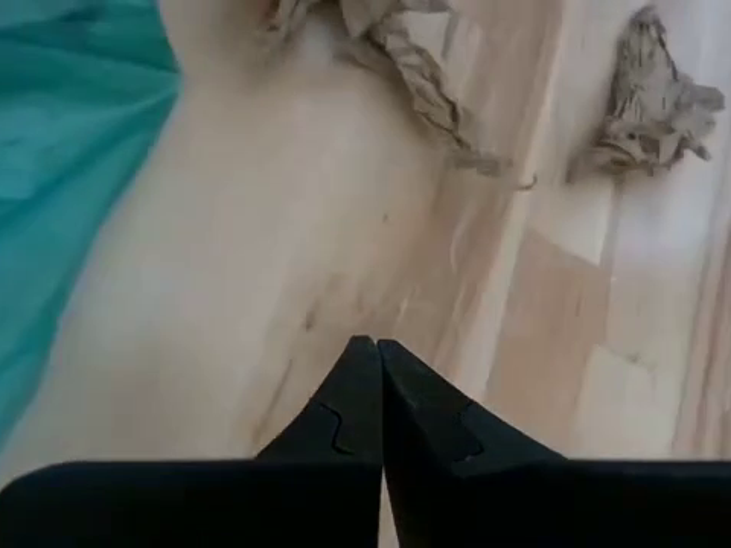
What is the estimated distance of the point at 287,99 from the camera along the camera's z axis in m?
0.182

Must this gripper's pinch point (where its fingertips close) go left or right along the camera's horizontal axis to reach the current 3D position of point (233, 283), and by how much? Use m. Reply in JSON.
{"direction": "left", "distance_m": 0.047}

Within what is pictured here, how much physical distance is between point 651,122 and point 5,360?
29.8 centimetres

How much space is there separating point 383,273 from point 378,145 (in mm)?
51

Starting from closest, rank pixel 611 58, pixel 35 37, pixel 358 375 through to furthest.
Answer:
pixel 358 375 → pixel 35 37 → pixel 611 58

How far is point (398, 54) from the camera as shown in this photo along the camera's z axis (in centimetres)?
19.8

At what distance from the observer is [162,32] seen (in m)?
0.166

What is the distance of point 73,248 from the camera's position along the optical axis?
141 mm

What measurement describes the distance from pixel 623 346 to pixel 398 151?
13.3 centimetres

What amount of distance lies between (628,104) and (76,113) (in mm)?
252

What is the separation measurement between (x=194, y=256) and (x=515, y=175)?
0.462ft

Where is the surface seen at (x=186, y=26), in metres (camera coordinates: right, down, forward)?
(-0.064, -0.088, 0.171)

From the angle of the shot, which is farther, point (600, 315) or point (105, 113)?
point (600, 315)

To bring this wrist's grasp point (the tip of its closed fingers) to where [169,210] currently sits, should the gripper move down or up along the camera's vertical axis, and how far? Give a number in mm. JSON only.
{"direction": "up", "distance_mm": 41}

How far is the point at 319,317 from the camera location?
0.170 metres

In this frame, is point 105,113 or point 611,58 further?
point 611,58

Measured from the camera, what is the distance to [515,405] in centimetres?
19.7

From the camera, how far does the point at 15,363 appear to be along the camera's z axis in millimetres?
130

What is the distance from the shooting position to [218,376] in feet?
0.502

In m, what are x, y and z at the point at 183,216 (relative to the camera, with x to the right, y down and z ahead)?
(-0.060, -0.019, 0.158)

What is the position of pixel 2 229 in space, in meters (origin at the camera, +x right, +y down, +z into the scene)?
(-0.104, -0.013, 0.134)

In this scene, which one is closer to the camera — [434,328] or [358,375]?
[358,375]

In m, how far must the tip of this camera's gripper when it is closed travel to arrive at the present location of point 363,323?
0.067

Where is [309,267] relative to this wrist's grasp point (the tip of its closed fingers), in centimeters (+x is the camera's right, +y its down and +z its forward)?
(-2.3, -2.3, 6.3)

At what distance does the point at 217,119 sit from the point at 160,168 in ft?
0.089

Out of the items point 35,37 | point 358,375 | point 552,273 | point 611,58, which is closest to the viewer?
point 358,375

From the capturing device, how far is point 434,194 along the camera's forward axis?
0.657 feet
